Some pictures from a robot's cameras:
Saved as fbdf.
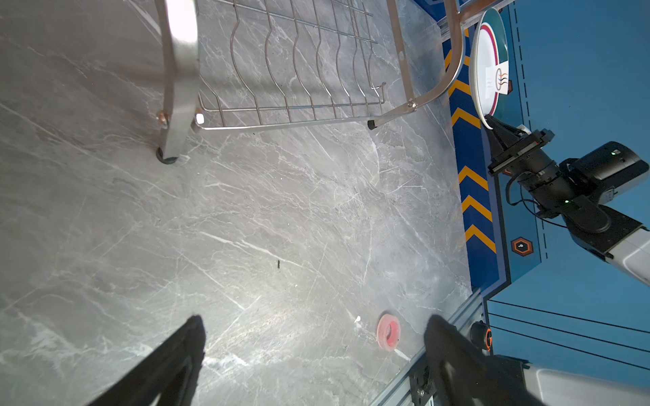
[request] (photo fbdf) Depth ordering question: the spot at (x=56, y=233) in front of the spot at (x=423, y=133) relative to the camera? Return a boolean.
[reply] True
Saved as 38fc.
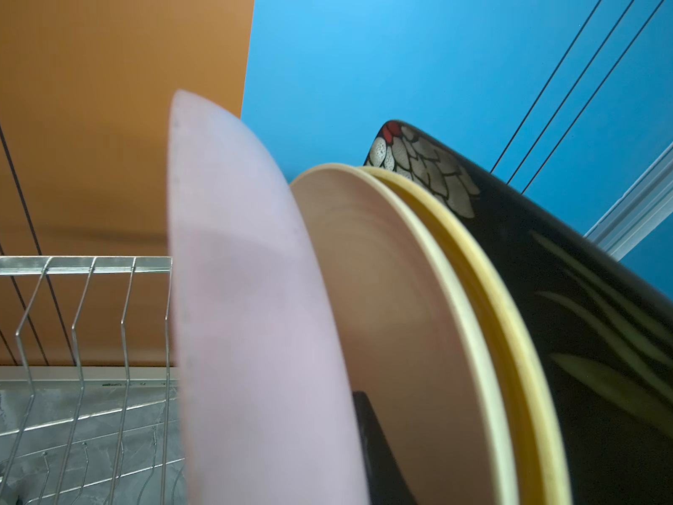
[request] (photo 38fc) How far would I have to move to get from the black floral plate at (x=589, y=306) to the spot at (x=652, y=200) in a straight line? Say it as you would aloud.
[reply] Five hundred twenty-nine millimetres.
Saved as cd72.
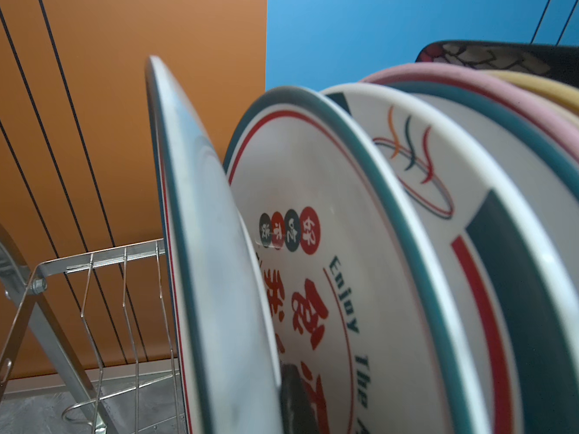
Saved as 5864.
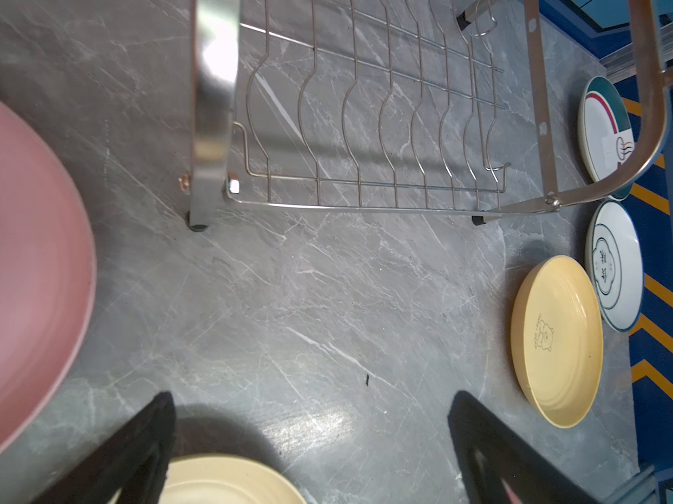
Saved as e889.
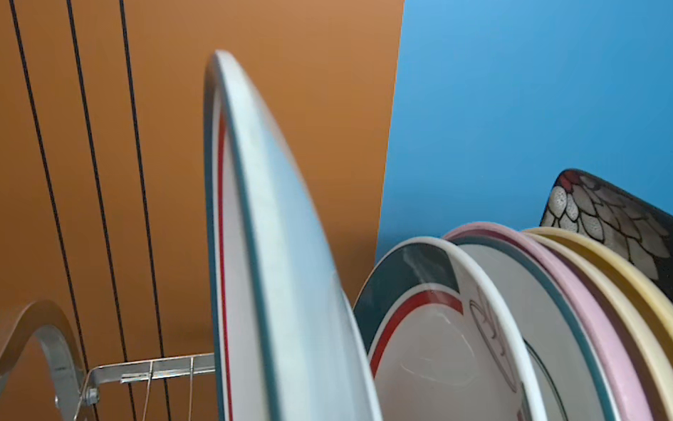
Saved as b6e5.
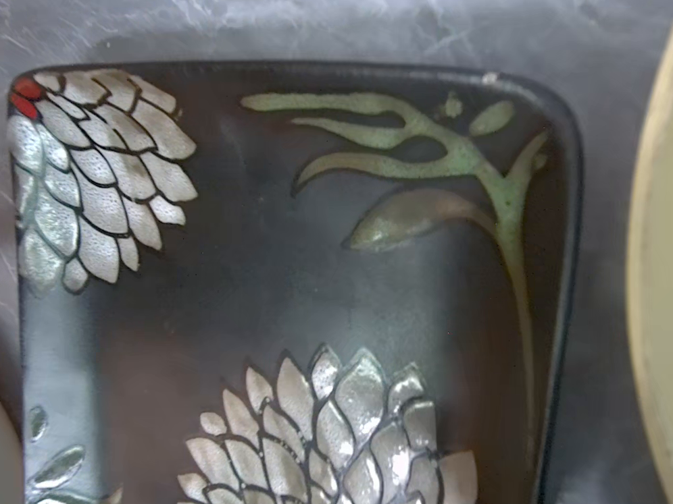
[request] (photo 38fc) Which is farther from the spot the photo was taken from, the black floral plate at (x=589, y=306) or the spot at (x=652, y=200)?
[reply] The spot at (x=652, y=200).
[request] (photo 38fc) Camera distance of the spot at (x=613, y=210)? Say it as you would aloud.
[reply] Four hundred seventy-one millimetres.
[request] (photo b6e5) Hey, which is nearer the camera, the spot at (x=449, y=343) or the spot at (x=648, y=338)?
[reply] The spot at (x=648, y=338).
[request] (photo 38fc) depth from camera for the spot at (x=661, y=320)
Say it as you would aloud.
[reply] Seventy-four millimetres.
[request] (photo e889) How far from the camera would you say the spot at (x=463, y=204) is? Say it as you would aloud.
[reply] Four hundred thirty-two millimetres.
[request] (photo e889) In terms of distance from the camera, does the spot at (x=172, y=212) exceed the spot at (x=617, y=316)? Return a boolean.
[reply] True
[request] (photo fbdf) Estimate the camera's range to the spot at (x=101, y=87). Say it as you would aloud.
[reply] One hundred seventy-nine millimetres.
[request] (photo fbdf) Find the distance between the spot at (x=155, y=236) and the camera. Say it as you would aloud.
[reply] One hundred ninety-three millimetres.
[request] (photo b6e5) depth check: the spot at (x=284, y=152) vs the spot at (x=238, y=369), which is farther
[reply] The spot at (x=238, y=369).
